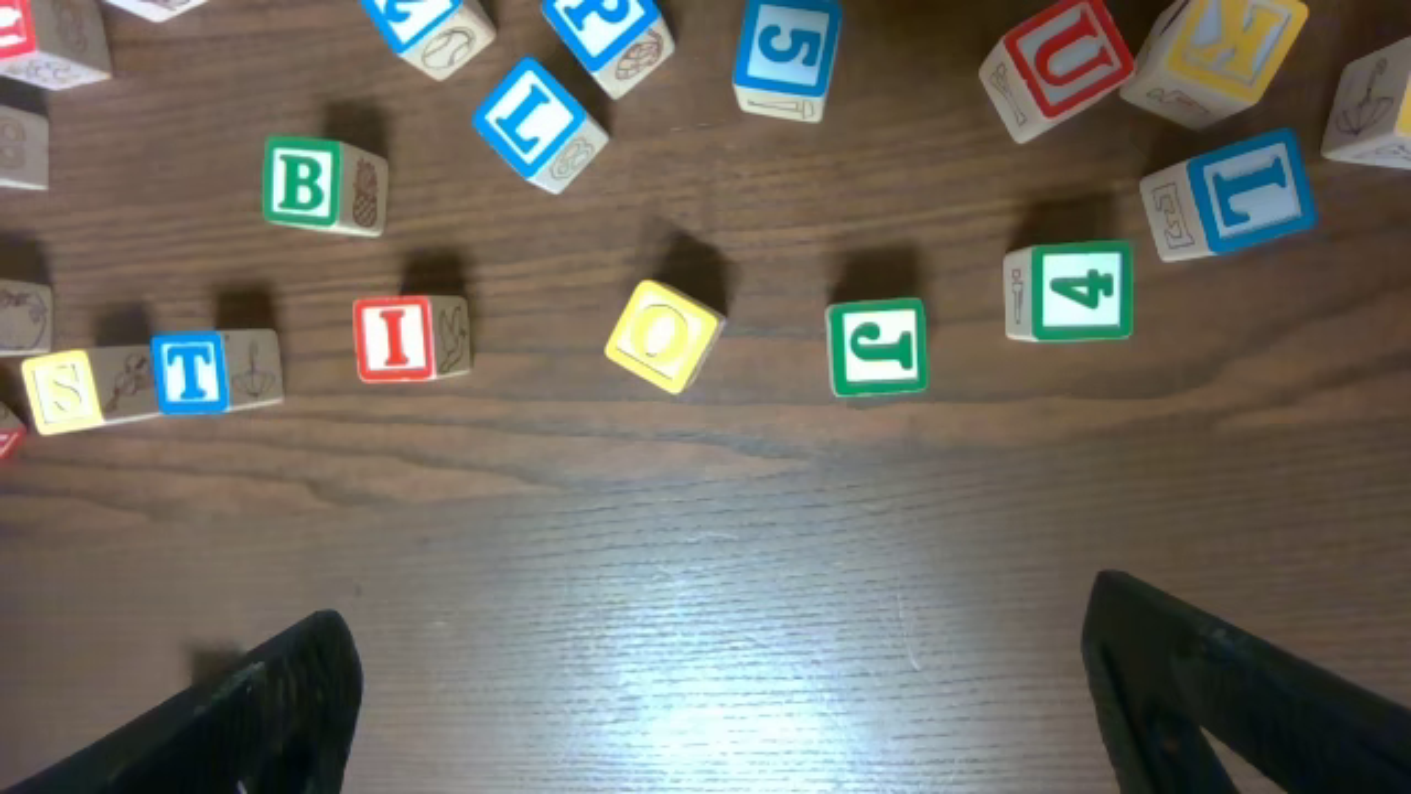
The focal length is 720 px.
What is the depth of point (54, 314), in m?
0.30
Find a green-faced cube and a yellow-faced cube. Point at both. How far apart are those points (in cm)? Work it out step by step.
Green-faced cube: at (1070, 290), depth ≈ 22.1 cm
Yellow-faced cube: at (669, 327), depth ≈ 23.9 cm
Gap across the image ≈ 12.6 cm
Depth gap = 23.9 - 22.1 = 1.8 cm
Total distance = √(gap across the image² + depth gap²) = √(12.6² + 1.8²) = 12.7 cm
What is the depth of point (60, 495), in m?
0.32
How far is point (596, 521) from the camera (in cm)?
28.2
